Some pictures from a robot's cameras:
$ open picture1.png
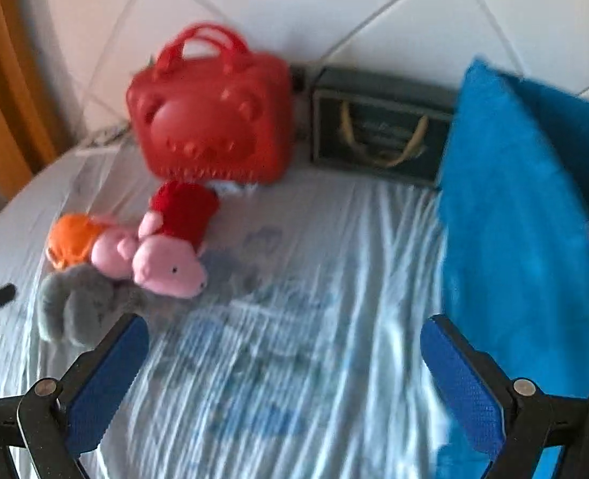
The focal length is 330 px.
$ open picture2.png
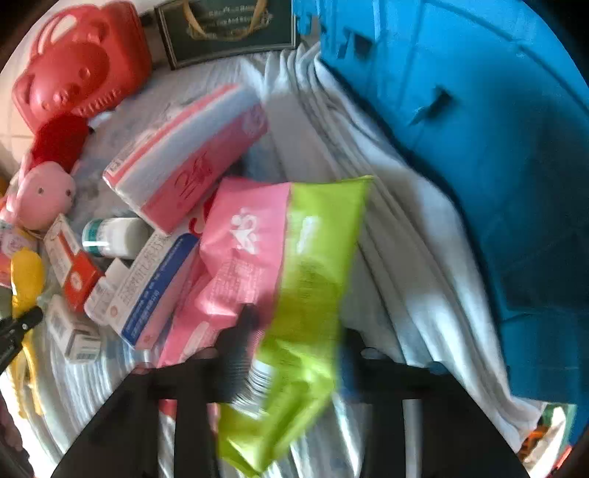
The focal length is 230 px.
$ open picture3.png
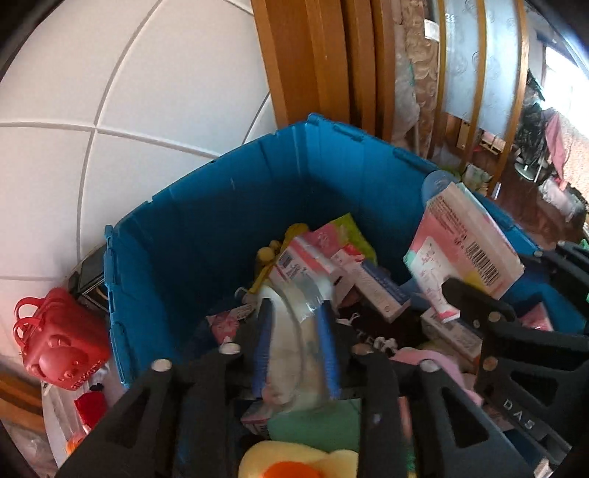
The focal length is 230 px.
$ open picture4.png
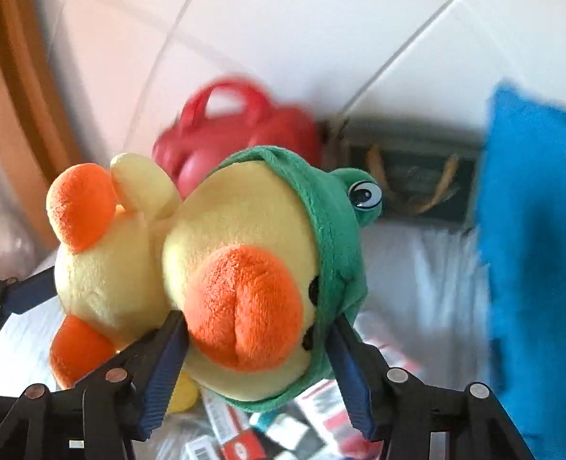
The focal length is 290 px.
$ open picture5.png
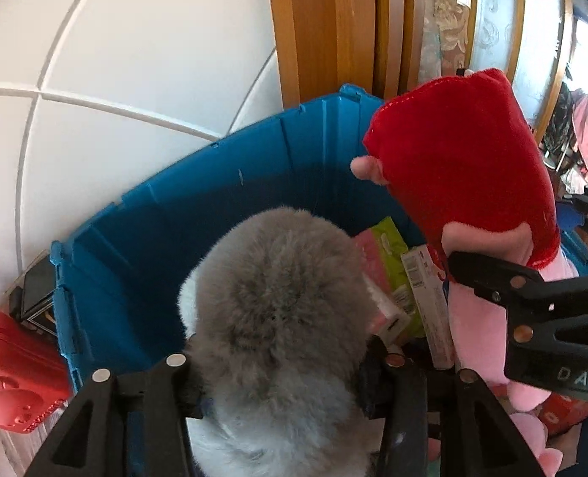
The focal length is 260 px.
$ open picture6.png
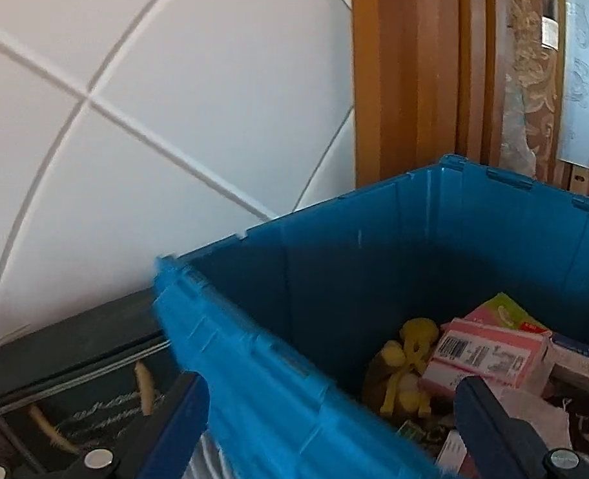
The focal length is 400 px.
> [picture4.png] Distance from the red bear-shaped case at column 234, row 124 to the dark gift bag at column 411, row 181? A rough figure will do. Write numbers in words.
thirty-one centimetres
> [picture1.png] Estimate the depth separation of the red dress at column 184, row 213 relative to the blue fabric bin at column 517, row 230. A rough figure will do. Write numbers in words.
twenty-six centimetres
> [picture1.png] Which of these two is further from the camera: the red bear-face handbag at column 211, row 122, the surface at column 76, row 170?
the surface at column 76, row 170
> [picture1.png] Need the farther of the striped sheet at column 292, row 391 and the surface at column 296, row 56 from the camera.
the surface at column 296, row 56
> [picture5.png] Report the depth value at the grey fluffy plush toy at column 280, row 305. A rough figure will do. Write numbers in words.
eight centimetres
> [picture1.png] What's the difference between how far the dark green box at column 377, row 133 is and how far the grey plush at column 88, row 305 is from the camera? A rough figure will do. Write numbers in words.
fifteen centimetres
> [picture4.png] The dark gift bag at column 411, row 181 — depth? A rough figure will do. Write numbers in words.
forty-seven centimetres
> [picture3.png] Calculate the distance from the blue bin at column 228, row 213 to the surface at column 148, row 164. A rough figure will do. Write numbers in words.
twenty-eight centimetres
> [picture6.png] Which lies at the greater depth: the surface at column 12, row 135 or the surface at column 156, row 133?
the surface at column 156, row 133
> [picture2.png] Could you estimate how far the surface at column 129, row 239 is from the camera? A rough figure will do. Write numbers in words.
fifteen centimetres
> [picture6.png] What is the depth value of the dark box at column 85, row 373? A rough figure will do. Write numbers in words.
thirty-six centimetres
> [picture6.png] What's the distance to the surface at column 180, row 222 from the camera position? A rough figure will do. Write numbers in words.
fifty-six centimetres
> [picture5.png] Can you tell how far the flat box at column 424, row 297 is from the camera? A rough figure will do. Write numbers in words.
twenty-three centimetres
